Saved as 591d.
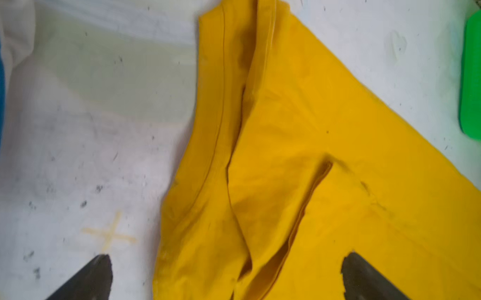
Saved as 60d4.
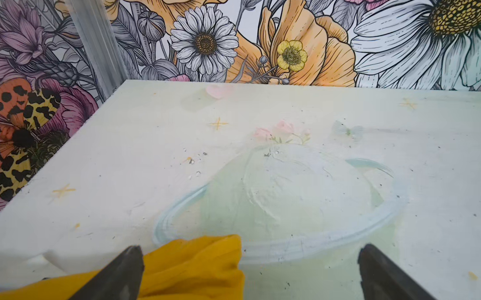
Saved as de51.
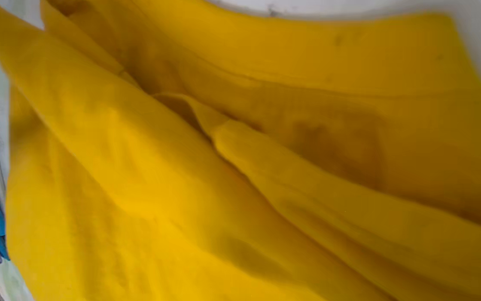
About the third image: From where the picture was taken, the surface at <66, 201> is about 6.3 inches away.
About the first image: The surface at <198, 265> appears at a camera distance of 6.4 inches.
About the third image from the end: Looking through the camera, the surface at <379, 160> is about 11.4 inches away.
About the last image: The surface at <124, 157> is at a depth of 4.4 inches.
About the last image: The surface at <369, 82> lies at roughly 3.3 inches from the camera.
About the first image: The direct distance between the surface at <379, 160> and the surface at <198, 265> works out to 9.4 inches.
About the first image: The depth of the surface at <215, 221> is 7.1 inches.
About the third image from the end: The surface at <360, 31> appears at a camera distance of 10.6 inches.
